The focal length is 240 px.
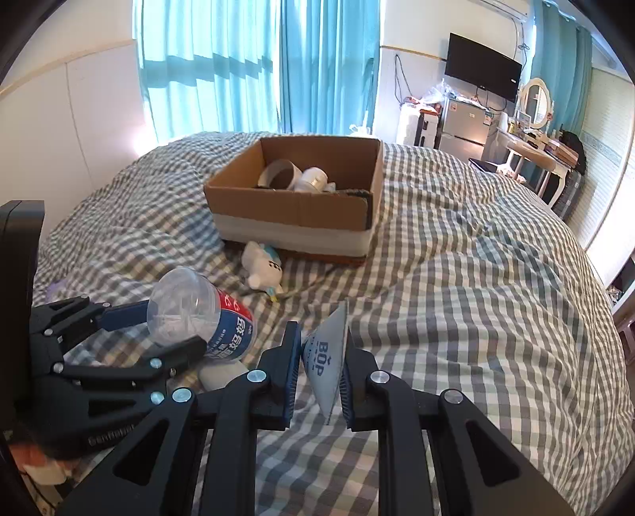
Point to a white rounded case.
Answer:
(220, 375)

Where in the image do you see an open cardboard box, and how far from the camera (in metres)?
(294, 203), 0.265 metres

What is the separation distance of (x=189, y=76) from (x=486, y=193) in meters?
1.413

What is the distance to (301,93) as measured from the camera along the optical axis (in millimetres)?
1908

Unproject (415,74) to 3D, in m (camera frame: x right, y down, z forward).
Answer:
(0.849, -1.656, 1.492)

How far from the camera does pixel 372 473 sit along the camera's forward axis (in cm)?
9.9

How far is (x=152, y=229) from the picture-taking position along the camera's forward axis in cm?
30.5

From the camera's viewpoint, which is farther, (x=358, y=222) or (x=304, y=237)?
(x=304, y=237)

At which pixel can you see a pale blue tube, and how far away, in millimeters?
(324, 357), 79 millimeters

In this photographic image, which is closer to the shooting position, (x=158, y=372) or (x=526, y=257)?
(x=158, y=372)

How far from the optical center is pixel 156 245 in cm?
28.1

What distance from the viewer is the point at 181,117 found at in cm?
96.6

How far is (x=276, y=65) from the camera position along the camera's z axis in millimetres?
1648

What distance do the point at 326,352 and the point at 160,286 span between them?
0.475 feet

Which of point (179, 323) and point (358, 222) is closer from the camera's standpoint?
point (179, 323)

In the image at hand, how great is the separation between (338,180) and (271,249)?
0.200 metres

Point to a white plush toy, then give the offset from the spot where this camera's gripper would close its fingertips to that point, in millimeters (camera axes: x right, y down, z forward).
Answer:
[264,268], offset (-64, -34, 164)

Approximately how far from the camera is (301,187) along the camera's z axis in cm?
36.3

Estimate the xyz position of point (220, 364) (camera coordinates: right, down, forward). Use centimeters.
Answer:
(-8.1, 8.3, 18.5)

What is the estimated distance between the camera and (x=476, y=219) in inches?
15.30

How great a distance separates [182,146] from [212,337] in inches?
22.80
